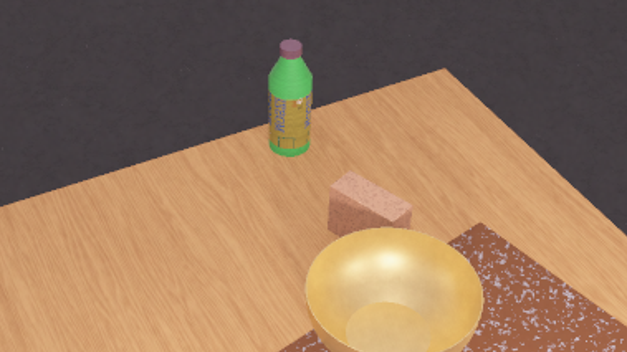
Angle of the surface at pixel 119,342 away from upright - 90°
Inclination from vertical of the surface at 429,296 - 50°
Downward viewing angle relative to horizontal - 41°
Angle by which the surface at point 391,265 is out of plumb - 37°
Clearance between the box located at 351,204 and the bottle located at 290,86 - 14.1 cm
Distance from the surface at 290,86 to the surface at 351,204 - 20.3 cm
